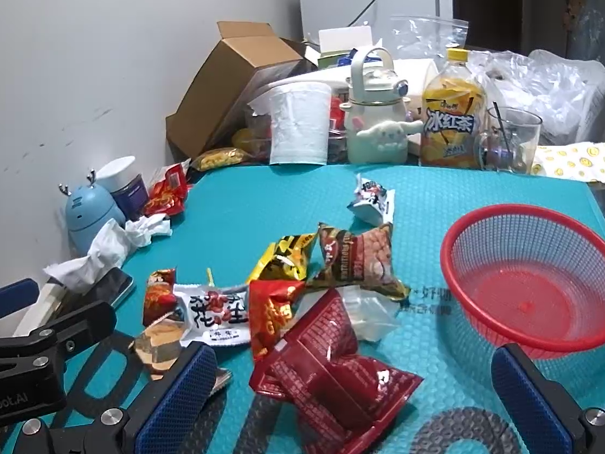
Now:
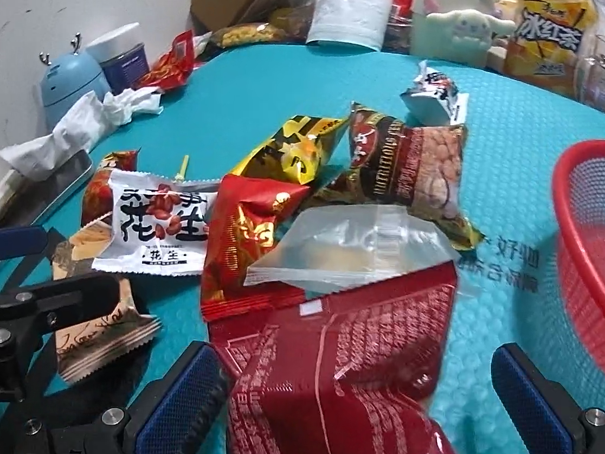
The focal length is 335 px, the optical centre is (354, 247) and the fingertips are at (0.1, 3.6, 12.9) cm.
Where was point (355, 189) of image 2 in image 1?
[330, 278]
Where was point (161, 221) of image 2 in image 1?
[217, 313]
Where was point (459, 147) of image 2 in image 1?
[387, 238]
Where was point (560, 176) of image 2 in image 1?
[445, 245]
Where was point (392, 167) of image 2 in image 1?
[348, 262]
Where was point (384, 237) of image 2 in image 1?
[348, 304]
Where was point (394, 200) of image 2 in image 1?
[353, 280]
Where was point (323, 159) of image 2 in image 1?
[307, 261]
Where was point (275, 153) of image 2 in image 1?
[278, 264]
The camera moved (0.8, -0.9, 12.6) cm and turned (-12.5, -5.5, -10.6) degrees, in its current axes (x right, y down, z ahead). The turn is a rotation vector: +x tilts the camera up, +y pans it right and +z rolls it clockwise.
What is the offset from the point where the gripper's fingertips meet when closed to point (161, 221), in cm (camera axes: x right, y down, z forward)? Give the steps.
Match in image 1: (217, 313)
Lens distortion: too large to triangulate
Estimated depth ≈ 15.7 cm
Right of the camera ≈ -10.3 cm
Down from the camera ≈ -1.4 cm
Offset = (right, down, depth) - fingertips = (-10.3, -1.4, 15.7) - (0.1, 3.6, 12.9) = (-10.4, -5.0, 2.8) cm
Would closing now pinch that exact spot? no
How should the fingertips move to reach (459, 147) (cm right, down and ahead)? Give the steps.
Match in image 1: (387, 238)
Lens distortion: too large to triangulate
Estimated depth ≈ 18.3 cm
Right of the camera ≈ 6.2 cm
Down from the camera ≈ -5.9 cm
Offset = (right, down, depth) - fingertips = (6.2, -5.9, 18.3) - (0.1, 3.6, 12.9) = (6.1, -9.5, 5.4) cm
Would closing now pinch that exact spot? no
